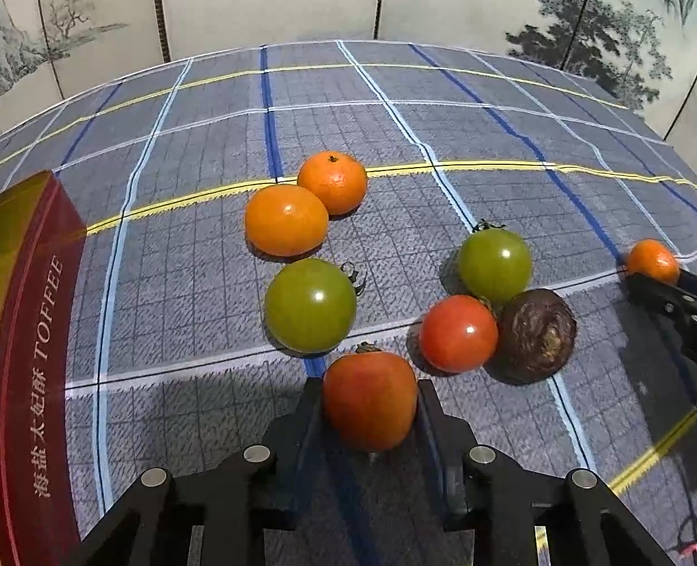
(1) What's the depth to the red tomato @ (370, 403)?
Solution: 9.6 centimetres
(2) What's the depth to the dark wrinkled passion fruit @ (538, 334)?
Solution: 12.1 centimetres
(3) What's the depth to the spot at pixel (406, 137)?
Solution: 24.3 centimetres
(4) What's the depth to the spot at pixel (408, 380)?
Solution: 10.1 centimetres
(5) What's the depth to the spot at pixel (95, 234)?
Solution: 17.6 centimetres
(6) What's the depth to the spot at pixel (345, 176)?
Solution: 17.0 centimetres
